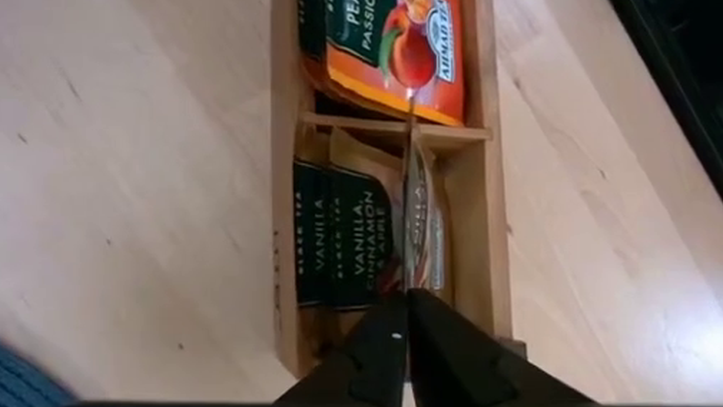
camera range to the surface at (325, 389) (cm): 5.9
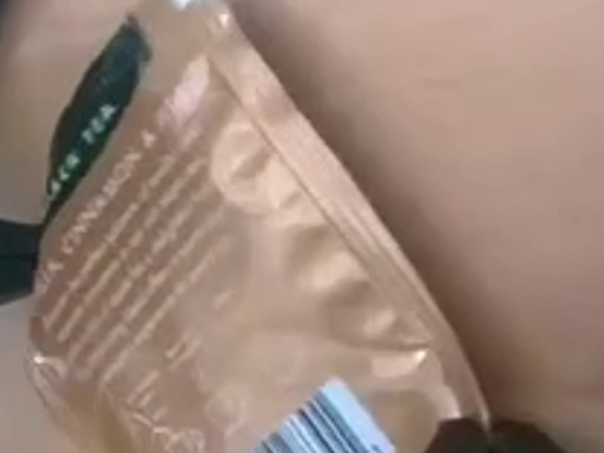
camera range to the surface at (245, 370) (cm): 12.6
